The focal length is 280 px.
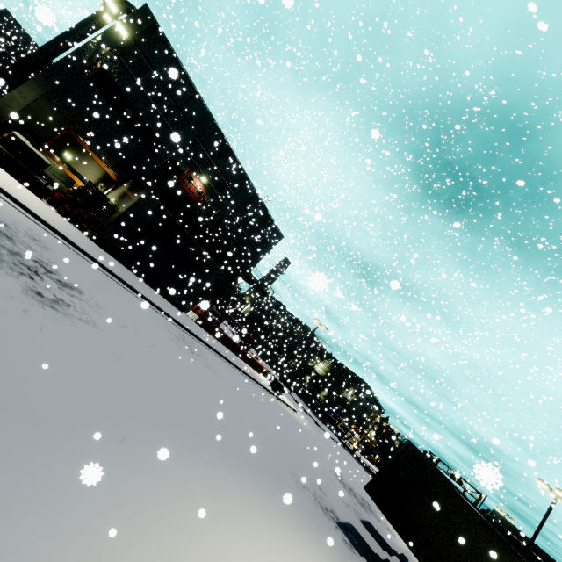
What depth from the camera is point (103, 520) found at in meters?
3.82

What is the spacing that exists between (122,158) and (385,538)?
33.6m

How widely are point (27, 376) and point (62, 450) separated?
1.55 meters

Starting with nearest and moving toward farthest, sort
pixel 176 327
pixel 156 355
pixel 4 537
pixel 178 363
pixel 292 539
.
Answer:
pixel 4 537
pixel 292 539
pixel 156 355
pixel 178 363
pixel 176 327

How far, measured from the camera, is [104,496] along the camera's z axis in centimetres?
415

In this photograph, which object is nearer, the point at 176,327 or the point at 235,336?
the point at 235,336

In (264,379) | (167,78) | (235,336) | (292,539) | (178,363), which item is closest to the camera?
(235,336)

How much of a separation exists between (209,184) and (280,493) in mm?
27566

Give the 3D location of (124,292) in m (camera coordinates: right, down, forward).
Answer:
(-8.37, 0.63, 15.01)

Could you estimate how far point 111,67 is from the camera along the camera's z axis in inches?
852

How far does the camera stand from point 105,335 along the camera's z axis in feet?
28.9

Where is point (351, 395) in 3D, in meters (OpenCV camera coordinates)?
(18.98, 30.76, 75.44)

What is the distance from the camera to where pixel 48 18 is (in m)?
2.79

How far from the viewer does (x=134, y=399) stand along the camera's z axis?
7.06m

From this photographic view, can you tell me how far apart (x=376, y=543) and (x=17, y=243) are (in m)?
20.3

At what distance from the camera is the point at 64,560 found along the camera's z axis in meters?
3.10

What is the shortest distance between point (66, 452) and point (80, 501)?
2.63 feet

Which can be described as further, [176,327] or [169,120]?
[169,120]

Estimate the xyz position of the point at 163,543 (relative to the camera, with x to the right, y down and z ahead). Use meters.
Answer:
(-1.79, 4.01, 4.29)

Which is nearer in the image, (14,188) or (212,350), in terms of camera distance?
(14,188)

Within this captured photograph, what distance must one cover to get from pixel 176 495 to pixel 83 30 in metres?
34.1

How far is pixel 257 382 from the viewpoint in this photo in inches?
1056

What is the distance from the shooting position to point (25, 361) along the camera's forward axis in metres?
5.12
